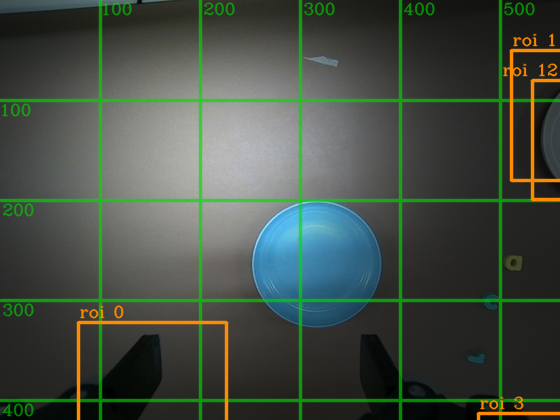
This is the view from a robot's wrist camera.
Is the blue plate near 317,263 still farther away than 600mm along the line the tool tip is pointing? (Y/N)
N
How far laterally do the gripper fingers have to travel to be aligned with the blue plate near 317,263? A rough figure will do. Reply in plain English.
Around 64mm right.
